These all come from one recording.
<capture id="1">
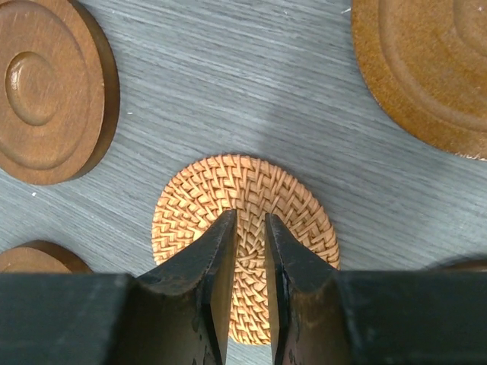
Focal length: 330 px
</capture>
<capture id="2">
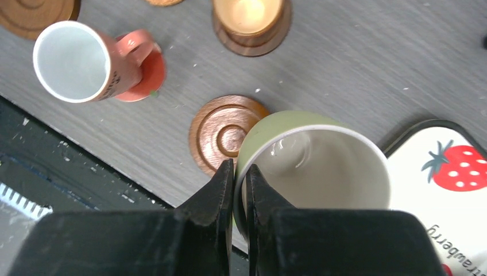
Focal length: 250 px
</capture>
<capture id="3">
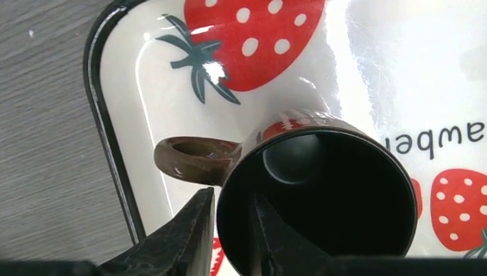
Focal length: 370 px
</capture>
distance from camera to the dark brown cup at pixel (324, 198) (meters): 0.174
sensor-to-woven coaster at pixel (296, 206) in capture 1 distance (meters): 0.148
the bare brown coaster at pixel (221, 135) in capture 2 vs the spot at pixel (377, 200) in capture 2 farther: bare brown coaster at pixel (221, 135) in capture 2
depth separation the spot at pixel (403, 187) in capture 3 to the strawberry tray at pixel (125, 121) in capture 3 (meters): 0.073
